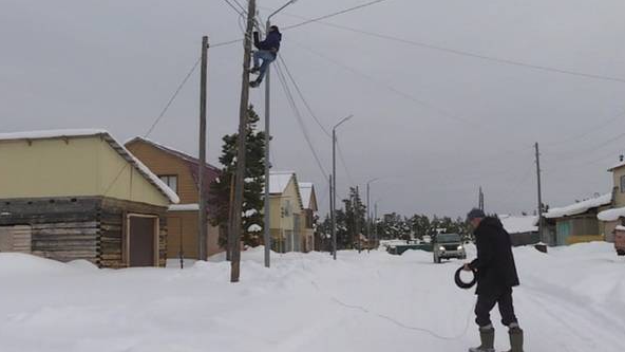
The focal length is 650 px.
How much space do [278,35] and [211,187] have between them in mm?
20601

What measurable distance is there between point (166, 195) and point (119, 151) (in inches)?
166

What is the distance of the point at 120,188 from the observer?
24737 millimetres

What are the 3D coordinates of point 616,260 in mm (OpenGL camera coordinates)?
(11878, -3309, -25267)

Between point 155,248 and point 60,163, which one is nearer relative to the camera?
point 60,163

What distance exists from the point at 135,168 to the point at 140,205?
1.74m

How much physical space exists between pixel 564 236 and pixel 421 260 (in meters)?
19.5

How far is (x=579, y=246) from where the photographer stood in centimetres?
3817

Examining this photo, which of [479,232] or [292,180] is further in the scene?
[292,180]

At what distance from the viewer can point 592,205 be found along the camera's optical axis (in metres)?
52.5

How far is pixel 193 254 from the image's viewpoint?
1604 inches

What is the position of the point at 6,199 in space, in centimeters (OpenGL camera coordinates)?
(-1079, -81, -2355)

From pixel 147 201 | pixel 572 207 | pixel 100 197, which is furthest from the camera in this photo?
pixel 572 207

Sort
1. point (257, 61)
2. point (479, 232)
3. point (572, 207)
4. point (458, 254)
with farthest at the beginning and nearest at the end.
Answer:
point (572, 207) → point (458, 254) → point (257, 61) → point (479, 232)

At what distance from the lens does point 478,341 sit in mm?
8952

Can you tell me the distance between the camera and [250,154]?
3591cm

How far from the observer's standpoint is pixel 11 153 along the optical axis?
23.7 meters

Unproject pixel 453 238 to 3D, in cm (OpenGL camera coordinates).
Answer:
(918, -406, -4242)

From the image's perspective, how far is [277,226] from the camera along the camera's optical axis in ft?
180

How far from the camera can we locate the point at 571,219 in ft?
191

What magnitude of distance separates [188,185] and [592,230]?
34435mm

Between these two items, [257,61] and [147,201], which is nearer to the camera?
[257,61]

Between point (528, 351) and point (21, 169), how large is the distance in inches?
797
